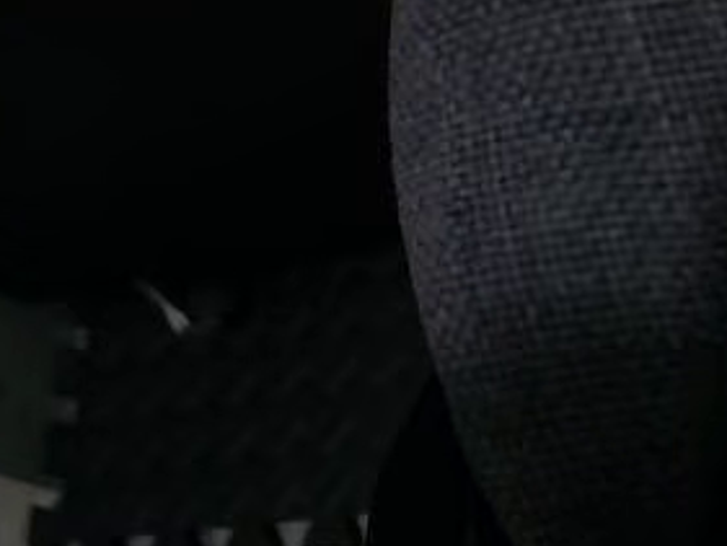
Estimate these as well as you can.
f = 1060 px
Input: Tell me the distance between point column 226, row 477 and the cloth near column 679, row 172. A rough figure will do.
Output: About 67 cm, straight-line.
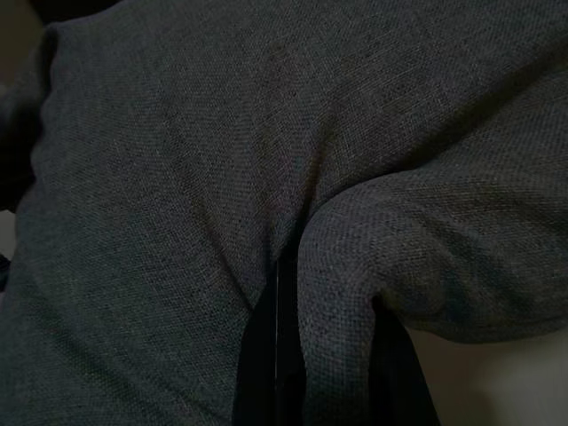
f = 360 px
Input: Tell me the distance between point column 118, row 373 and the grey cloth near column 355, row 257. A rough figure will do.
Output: About 8 cm, straight-line.
